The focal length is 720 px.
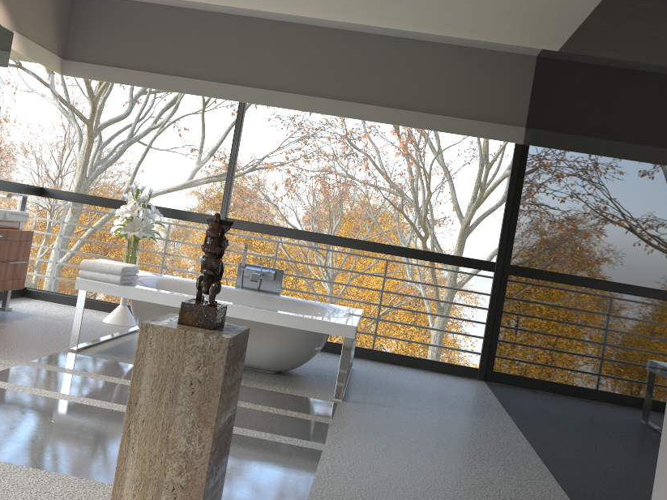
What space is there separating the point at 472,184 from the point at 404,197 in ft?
37.0

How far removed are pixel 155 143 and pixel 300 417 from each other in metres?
5.55

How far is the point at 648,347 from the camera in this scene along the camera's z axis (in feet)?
9.28

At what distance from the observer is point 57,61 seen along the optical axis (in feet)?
22.0

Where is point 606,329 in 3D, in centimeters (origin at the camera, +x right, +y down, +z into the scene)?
(127, 37, 337)

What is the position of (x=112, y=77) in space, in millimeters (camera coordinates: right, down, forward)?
(-2124, -1657, 6810)

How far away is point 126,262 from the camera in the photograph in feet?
20.8

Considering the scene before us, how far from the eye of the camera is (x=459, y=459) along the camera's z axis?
153 inches

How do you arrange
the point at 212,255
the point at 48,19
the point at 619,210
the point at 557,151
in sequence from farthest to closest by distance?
the point at 48,19 > the point at 557,151 > the point at 619,210 > the point at 212,255

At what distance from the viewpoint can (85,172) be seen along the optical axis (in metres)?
19.0

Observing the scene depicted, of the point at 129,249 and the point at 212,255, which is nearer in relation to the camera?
the point at 212,255

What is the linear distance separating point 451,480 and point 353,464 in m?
0.48

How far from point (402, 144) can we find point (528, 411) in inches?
465

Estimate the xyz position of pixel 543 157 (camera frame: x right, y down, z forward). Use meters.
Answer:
(1.60, -0.71, 5.49)

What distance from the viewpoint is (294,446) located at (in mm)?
3621

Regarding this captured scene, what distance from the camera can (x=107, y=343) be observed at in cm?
540

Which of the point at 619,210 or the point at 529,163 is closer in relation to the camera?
the point at 619,210

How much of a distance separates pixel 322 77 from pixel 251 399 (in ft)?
11.2

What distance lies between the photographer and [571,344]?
3912mm

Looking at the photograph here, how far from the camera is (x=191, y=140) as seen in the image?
8.80 metres

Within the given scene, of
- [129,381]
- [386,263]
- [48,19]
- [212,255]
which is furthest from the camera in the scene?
[386,263]

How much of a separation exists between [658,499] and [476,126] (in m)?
4.50
